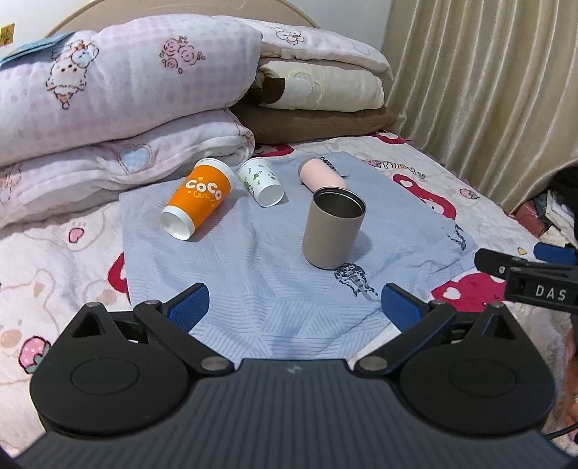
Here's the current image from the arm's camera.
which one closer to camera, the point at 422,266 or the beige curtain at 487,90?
the point at 422,266
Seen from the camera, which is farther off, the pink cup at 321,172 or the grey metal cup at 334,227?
the pink cup
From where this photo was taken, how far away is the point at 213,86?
about 45.5 centimeters
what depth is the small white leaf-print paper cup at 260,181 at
about 47.0 centimeters
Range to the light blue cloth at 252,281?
about 35.5 centimeters
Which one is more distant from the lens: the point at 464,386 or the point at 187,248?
the point at 187,248
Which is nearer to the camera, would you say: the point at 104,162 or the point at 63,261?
the point at 63,261
